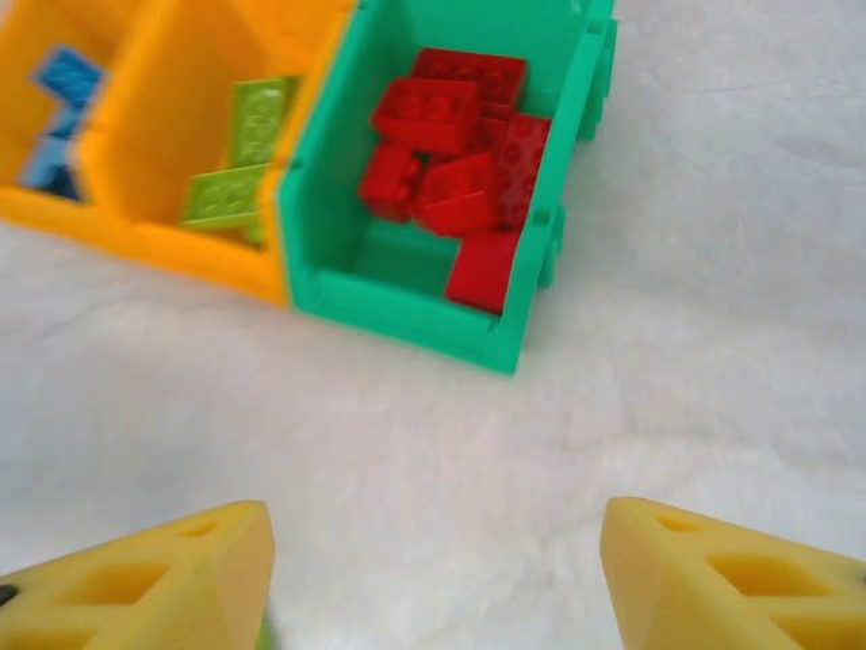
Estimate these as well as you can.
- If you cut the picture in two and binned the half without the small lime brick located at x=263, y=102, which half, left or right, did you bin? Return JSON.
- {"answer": "right"}
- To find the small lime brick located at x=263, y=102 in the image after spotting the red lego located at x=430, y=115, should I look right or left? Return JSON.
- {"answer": "left"}
